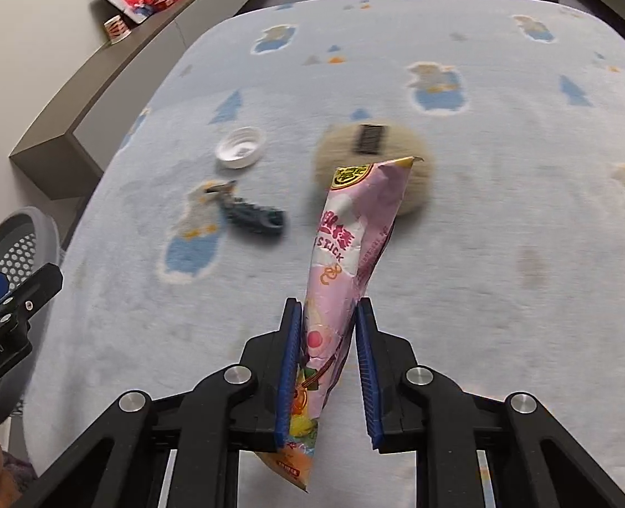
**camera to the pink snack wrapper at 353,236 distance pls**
12.0 centimeters

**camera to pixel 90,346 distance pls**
21.1 centimeters

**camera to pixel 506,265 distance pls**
17.8 centimeters

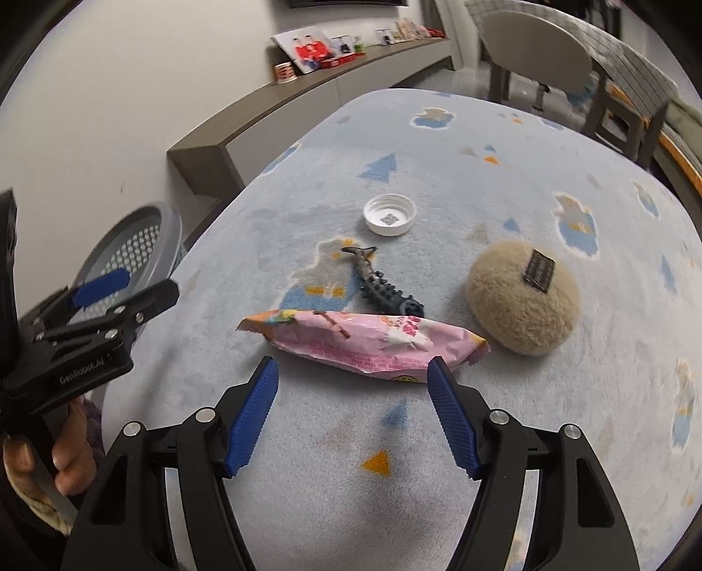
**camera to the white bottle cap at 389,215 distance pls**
20.8 centimeters

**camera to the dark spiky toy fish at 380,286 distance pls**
16.3 centimeters

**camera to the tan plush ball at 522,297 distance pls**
11.9 centimeters

